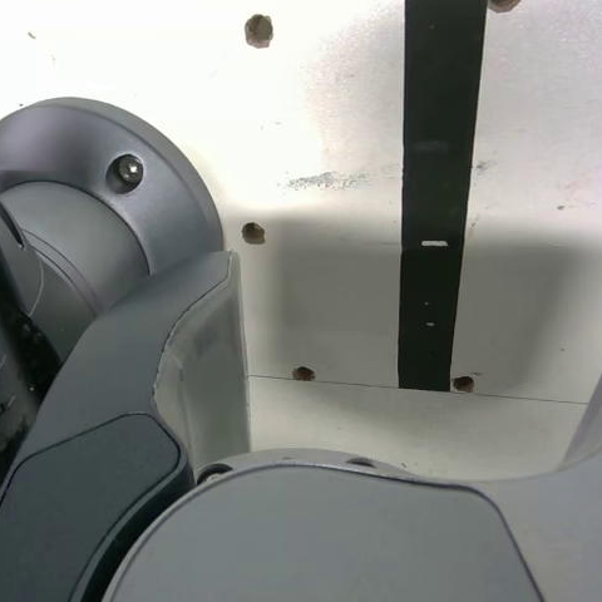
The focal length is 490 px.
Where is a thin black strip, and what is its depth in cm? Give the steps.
Location: (438, 190)
Opposite edges: (402, 194), (468, 195)
Size in pixels = √((468 − 402)² + (195 − 194)²) = 66 px
Actual size ≈ 2.0 cm
Depth = focal length × actual size / size in pixels = 490 × 2.0 / 66 = 14.8 cm
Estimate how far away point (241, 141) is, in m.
0.16
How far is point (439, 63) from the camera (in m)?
0.13
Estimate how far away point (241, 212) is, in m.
0.18
